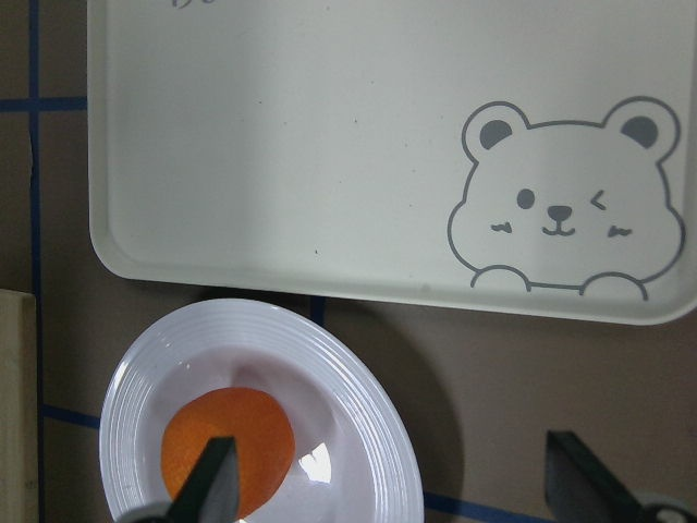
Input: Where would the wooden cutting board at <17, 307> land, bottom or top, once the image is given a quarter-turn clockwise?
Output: top
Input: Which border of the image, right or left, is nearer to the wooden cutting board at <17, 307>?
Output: left
